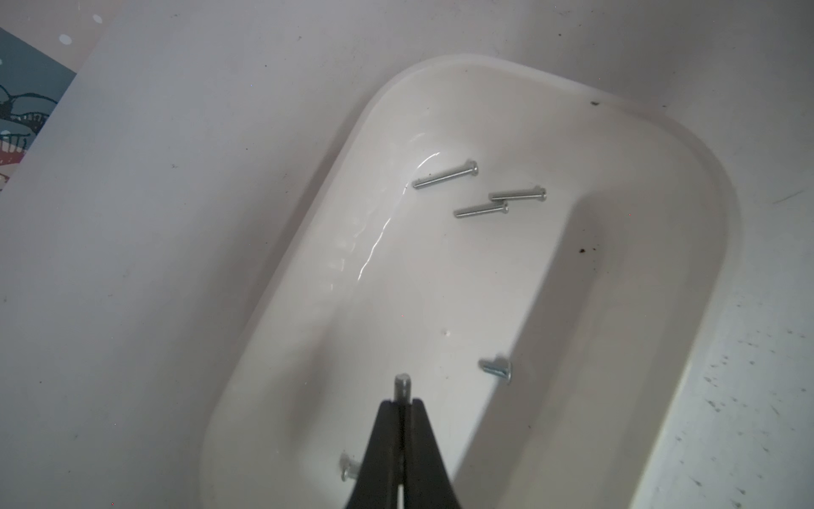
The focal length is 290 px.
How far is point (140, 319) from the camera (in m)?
0.229
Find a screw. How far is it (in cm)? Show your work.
Location: (467, 168)
Edge pixels: (414, 181), (477, 166)
Apparent span = √((477 − 414)² + (181 − 166)²) = 65 px
Actual span ≈ 4.4 cm
Depth = focal length × actual span ÷ apparent span = 290 × 4.4 ÷ 65 = 19.6 cm
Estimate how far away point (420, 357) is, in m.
0.180
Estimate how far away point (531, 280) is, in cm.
17.7
